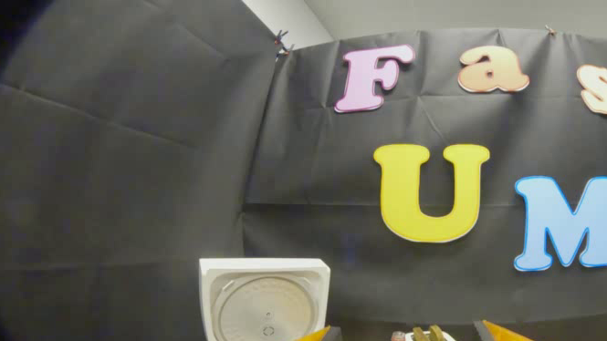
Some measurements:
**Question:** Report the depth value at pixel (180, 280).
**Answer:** About 840 millimetres.

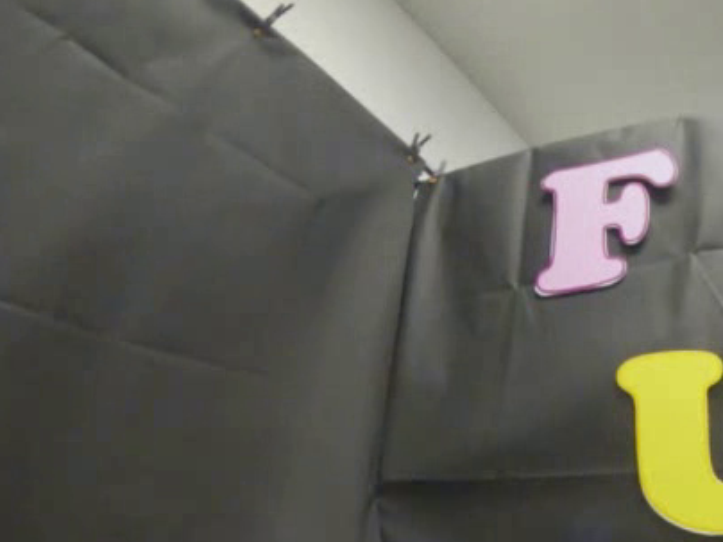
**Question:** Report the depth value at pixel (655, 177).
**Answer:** About 1030 millimetres.

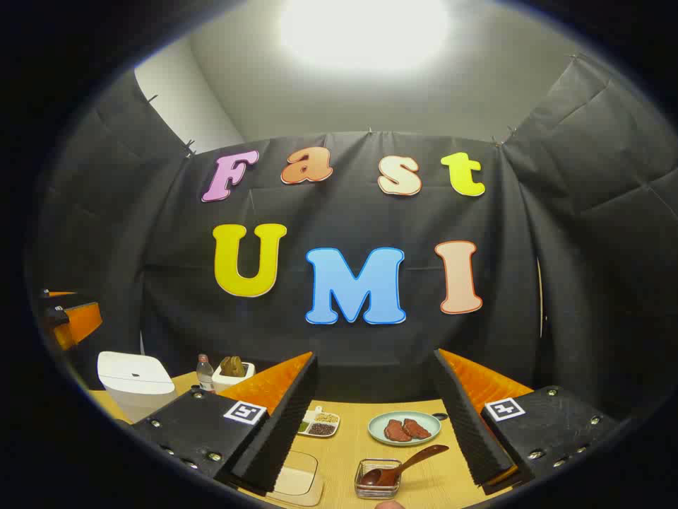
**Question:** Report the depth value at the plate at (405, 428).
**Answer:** About 418 millimetres.

